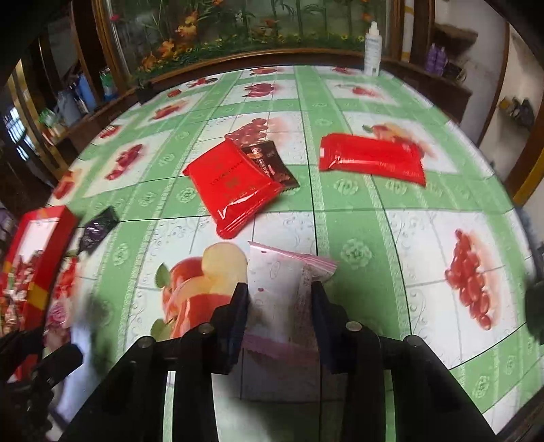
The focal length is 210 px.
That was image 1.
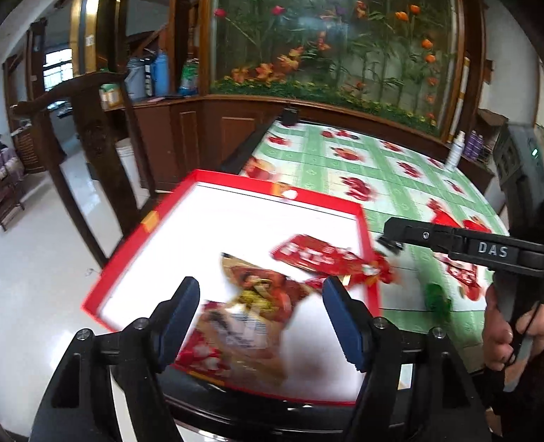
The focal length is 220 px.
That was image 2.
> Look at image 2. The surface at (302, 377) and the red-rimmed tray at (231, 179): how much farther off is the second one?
approximately 17.7 cm
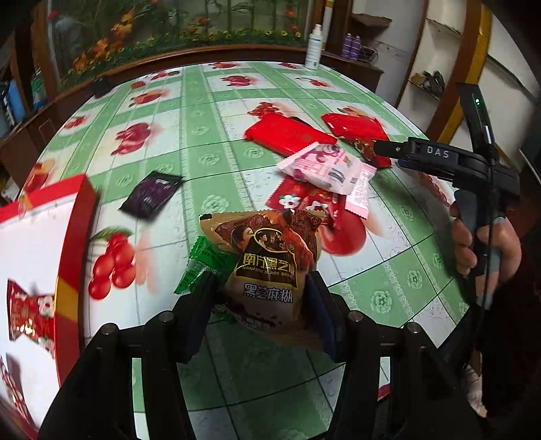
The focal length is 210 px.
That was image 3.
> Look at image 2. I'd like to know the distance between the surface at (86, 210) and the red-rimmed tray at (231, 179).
approximately 187.2 cm
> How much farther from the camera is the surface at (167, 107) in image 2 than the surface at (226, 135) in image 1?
93.5 cm
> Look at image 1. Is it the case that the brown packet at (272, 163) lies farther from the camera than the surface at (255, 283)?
yes
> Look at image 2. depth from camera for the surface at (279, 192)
approximately 31.5 cm
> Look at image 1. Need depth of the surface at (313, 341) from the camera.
approximately 11.1 cm
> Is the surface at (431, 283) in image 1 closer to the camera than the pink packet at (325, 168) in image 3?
yes
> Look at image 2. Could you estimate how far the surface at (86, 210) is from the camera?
approximately 138.2 cm
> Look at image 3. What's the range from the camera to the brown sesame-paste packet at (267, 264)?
approximately 9.8 cm
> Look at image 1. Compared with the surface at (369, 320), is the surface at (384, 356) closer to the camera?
yes
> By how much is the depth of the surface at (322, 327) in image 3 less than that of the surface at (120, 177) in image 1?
14.8 cm
